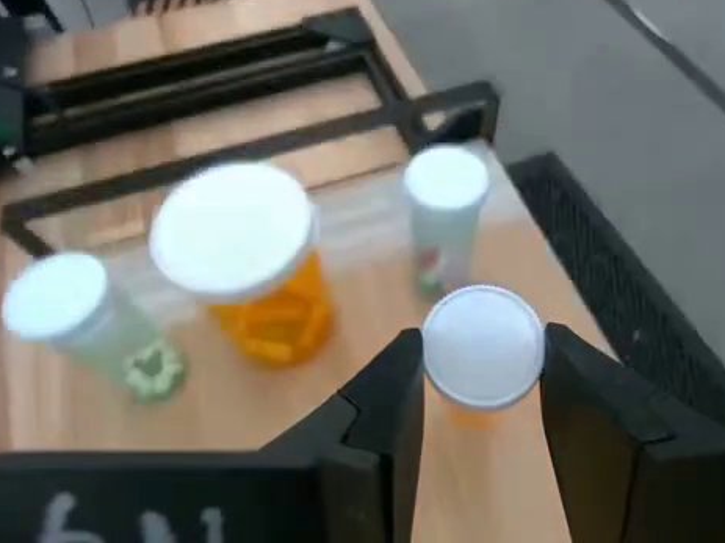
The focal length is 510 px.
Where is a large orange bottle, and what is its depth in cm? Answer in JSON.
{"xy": [240, 277], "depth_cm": 13.0}
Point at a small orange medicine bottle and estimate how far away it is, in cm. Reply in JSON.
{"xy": [478, 352], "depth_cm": 10.2}
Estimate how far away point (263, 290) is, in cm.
13.2
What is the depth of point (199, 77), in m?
0.476
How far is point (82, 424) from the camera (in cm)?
17.3
